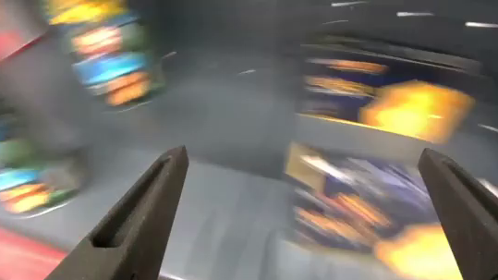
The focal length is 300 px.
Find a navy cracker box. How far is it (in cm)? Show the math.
Pixel: (387, 87)
Opposite edges: (303, 71), (471, 104)
Apparent size = sqrt((471 - 303)**2 + (104 - 71)**2) = 171 px
Real size ~ 24.3 cm
Distance from the camera = focal length * real size / apparent size = 300 * 24.3 / 171 = 42.6 cm
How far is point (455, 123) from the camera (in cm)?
41.6
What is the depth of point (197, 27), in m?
0.423
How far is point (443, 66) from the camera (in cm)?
39.3
